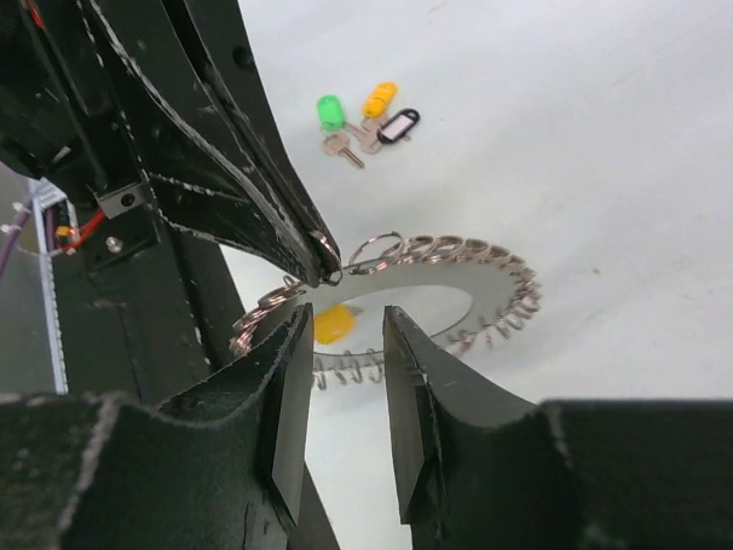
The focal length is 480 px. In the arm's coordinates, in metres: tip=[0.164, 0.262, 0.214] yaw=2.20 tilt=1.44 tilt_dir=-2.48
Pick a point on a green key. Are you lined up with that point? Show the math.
Green key: at (328, 105)
Where the gripper would land if lowered vertically: (415, 438)
Gap right in the picture ≈ -0.060 m
Gap up in the picture ≈ 0.310 m
Picture right, in the arm's axes = (cos(yaw), sin(yaw)) = (cos(2.20), sin(2.20)) = (-0.589, 0.808)
Picture up, in the arm's axes = (-sin(yaw), cos(yaw)) = (-0.808, -0.589)
Move = gap right × picture right + gap up × picture up = -0.060 × (-0.589, 0.808) + 0.310 × (-0.808, -0.589) = (-0.215, -0.231) m
Goal = tip + move = (0.164, 0.262) + (-0.215, -0.231) = (-0.051, 0.031) m
Distance to move = √((-0.215)² + (-0.231)²) = 0.316 m
Lined up (within 0.02 m)? 0.316 ≥ 0.02, so no
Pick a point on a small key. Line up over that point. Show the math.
Small key: at (336, 144)
Where the gripper would land if lowered vertically: (415, 438)
Gap right in the picture ≈ -0.053 m
Gap up in the picture ≈ 0.264 m
Picture right, in the arm's axes = (cos(yaw), sin(yaw)) = (cos(2.20), sin(2.20)) = (-0.589, 0.808)
Picture up, in the arm's axes = (-sin(yaw), cos(yaw)) = (-0.808, -0.589)
Move = gap right × picture right + gap up × picture up = -0.053 × (-0.589, 0.808) + 0.264 × (-0.808, -0.589) = (-0.182, -0.198) m
Goal = tip + move = (0.164, 0.262) + (-0.182, -0.198) = (-0.018, 0.064) m
Distance to move = √((-0.182)² + (-0.198)²) = 0.269 m
Lined up to begin with (within 0.02 m)? 0.269 ≥ 0.02, so no
